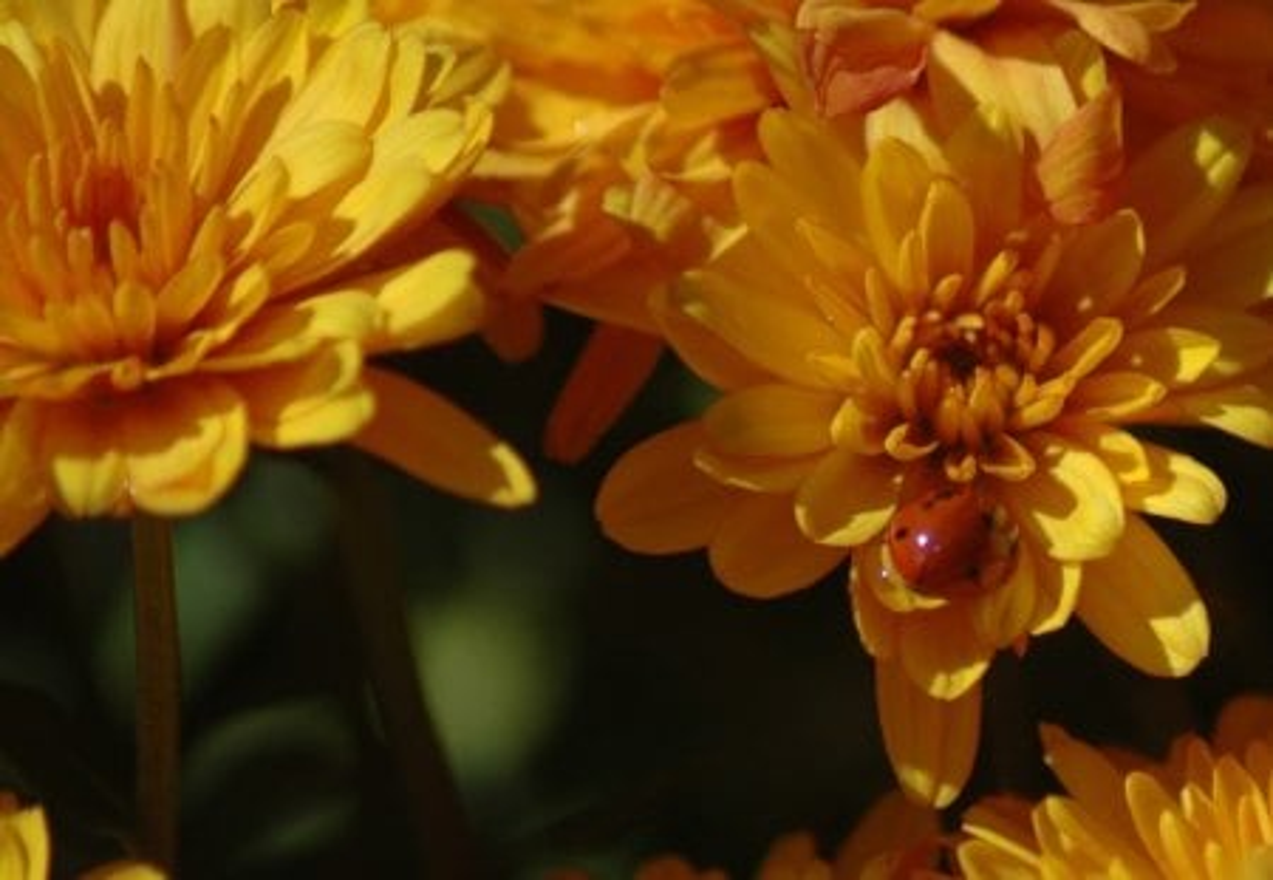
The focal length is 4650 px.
If I drew a straight line from the flower stem at (x=157, y=689) to the flower petal at (x=442, y=445), how long would it be (m)? Roughly is fine. Tell me briefly.
Answer: roughly 0.02 metres
Estimate the camera's range to the flower stem at (x=157, y=689). In m, please. Roughly is fine. Tell me briefly.
Answer: The camera is 0.24 metres from the flower stem at (x=157, y=689).
